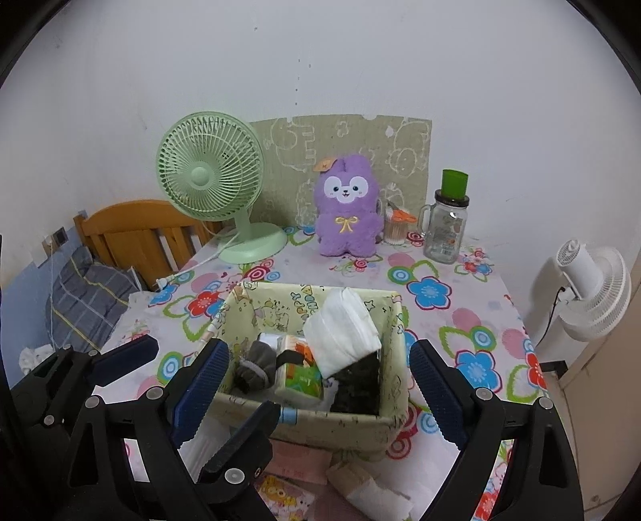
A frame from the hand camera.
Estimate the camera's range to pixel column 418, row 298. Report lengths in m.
About 0.394 m

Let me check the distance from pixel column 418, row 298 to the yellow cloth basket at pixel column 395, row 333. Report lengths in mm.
About 192 mm

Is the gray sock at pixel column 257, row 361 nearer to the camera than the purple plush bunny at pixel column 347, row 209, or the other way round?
The gray sock

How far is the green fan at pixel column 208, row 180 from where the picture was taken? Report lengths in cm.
About 36.9 cm

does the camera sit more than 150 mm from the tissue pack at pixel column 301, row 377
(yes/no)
Yes

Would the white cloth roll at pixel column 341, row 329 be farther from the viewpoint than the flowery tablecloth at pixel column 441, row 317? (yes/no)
No

